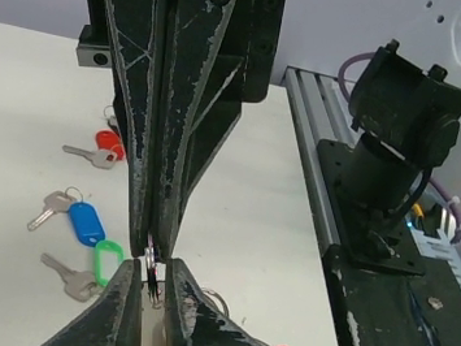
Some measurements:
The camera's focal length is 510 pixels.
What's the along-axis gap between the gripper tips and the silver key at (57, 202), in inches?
7.5in
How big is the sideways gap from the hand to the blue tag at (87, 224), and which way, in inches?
2.1in left
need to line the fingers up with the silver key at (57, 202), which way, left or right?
left
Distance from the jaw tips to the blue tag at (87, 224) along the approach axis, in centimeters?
16.4cm
